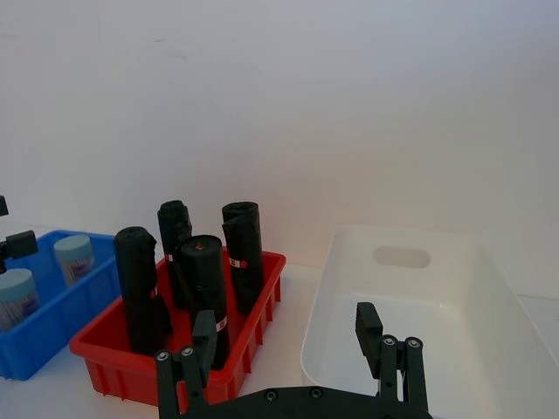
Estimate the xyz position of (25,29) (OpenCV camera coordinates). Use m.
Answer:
(-0.438, -0.314, 0.592)

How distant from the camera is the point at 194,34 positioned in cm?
51.8

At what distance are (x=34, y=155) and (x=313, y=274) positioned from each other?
1.997ft

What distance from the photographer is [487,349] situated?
38.4 centimetres

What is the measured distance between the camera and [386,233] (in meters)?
0.487

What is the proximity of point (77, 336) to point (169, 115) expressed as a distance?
0.369m

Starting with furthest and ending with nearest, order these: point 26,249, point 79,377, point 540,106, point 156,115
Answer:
point 156,115, point 540,106, point 79,377, point 26,249

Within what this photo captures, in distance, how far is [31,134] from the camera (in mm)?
675

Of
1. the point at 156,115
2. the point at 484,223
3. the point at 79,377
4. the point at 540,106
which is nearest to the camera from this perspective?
the point at 79,377

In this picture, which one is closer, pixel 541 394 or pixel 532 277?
pixel 541 394

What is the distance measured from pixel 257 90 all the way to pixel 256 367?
1.268 ft

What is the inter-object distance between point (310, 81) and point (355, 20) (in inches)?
3.78

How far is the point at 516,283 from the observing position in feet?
1.707

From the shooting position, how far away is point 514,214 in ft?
1.585

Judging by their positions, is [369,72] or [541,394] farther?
[369,72]

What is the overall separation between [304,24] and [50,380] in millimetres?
544

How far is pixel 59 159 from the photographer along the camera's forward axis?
0.681 m

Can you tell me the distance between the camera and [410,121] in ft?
1.563

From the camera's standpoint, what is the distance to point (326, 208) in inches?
22.16

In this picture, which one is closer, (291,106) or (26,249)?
(26,249)

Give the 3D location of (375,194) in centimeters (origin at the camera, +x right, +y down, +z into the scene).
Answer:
(14.9, -2.4, 53.0)

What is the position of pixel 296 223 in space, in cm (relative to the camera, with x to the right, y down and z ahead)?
(3.1, 2.2, 58.9)

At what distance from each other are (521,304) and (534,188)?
0.212 metres
